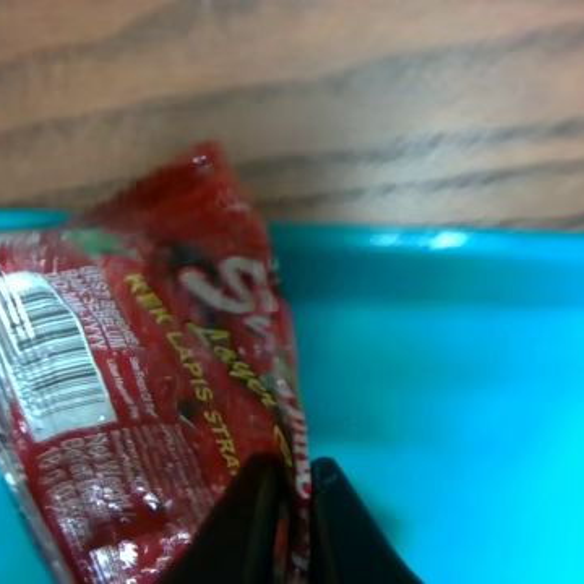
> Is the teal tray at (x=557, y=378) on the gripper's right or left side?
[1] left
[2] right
[2] right
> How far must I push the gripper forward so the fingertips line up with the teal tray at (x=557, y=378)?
0.025 m
